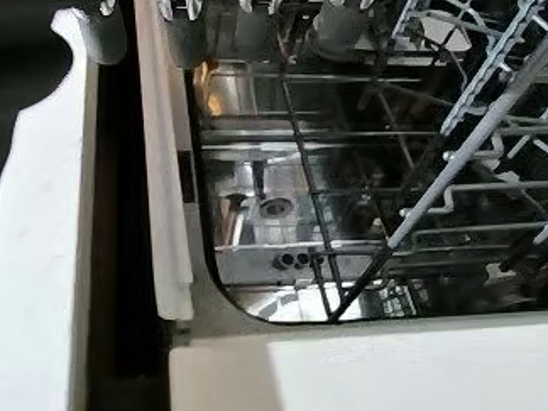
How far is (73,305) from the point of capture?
0.175 m

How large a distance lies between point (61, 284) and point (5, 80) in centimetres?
13.9

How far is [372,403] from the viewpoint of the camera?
0.198m

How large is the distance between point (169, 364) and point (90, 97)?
0.121 m

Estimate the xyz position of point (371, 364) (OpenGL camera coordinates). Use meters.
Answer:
(0.035, -0.058, -0.206)

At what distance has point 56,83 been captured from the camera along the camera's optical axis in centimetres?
6.2

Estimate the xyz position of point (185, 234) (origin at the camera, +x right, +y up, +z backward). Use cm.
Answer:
(-3.3, -1.1, -19.9)

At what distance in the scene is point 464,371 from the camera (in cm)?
21.5

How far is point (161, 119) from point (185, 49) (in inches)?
2.69

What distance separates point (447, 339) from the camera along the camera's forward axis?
0.726 feet

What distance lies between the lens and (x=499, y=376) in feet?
0.715

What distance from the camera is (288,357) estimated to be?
198mm

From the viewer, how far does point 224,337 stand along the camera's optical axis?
193mm

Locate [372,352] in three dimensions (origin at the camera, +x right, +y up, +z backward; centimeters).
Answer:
(3.6, -5.5, -20.9)

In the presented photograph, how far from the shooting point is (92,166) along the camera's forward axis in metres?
0.207
